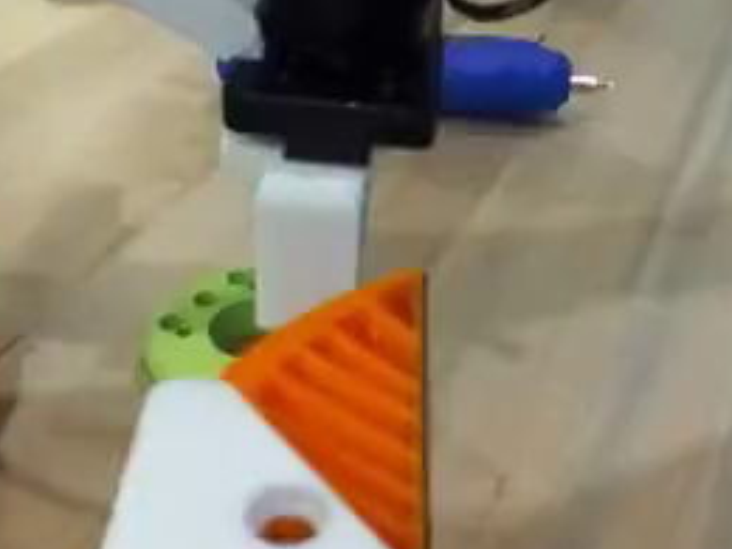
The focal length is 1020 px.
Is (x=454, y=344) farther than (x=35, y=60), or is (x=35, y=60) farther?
(x=35, y=60)

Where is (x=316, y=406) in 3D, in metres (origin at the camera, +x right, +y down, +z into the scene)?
(-0.007, 0.020, 0.155)

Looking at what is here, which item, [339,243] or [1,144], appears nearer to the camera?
[339,243]

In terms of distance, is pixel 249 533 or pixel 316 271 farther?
pixel 316 271

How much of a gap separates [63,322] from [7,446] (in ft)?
0.237

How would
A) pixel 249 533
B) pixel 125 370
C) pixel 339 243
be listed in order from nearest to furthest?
1. pixel 249 533
2. pixel 339 243
3. pixel 125 370

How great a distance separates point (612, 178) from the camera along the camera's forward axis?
547mm

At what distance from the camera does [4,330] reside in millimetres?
441

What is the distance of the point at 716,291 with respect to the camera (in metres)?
0.468

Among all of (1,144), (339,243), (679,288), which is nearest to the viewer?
(339,243)

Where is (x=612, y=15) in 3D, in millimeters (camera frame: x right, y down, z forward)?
(177, -186, 728)

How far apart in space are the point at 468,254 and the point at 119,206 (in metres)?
0.177

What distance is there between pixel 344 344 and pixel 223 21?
0.179m

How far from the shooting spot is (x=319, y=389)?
16.3 cm

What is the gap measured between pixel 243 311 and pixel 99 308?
7.2cm

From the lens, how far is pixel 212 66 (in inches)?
25.55

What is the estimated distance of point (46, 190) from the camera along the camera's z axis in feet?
1.740

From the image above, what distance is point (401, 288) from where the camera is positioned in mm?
182

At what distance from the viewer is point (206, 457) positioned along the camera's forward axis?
0.140 meters

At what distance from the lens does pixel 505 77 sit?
0.567m

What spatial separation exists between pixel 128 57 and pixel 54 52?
0.158 ft

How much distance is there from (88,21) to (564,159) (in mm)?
345

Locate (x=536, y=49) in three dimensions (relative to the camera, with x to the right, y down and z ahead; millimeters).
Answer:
(97, -127, 574)
